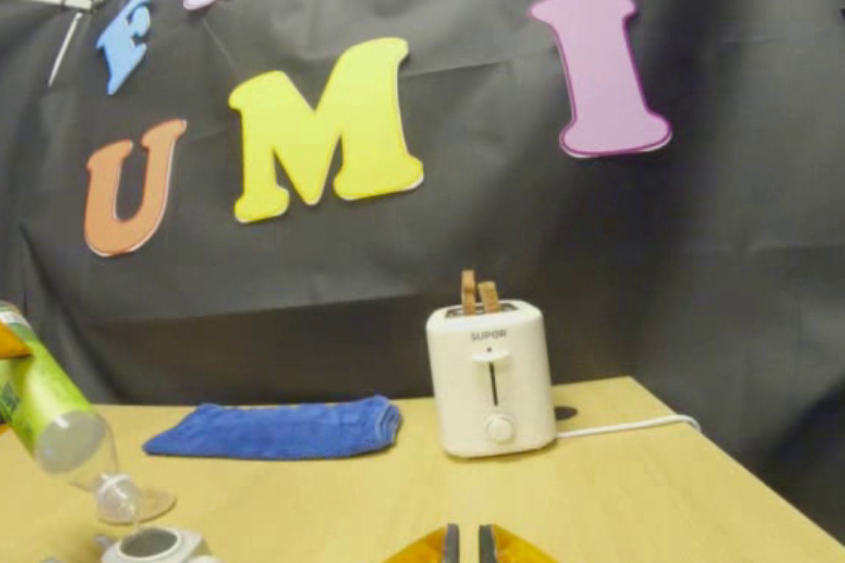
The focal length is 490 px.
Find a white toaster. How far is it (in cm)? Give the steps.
Position in the image: (489, 346)
Edges: (432, 385), (549, 372)
Apparent span = sqrt((549 - 432)^2 + (385 - 372)^2) = 118 px
Real span ≈ 12.4 cm
Depth = focal length * real span / apparent span = 490 * 12.4 / 118 = 51.5 cm
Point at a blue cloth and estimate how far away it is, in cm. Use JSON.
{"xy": [326, 430], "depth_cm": 59.3}
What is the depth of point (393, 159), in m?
0.729
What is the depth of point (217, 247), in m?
0.790
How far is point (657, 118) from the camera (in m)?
0.611
